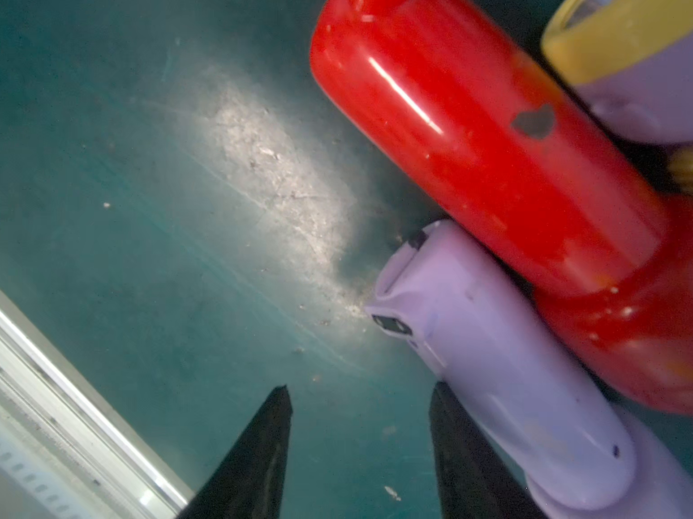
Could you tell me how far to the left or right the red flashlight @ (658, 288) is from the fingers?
2.6 inches to the right, approximately.
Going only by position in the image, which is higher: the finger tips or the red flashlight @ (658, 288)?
In the image, the red flashlight @ (658, 288) appears higher than the finger tips.
